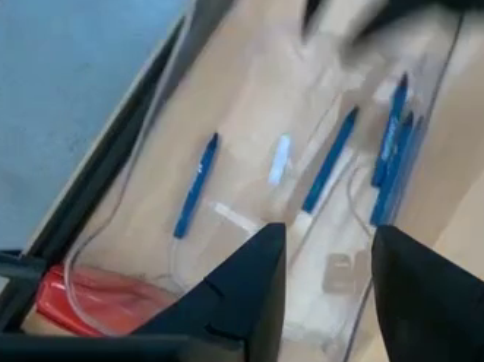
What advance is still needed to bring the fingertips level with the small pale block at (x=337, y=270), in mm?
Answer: 203 mm
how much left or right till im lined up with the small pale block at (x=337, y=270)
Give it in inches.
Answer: right 1.0 in
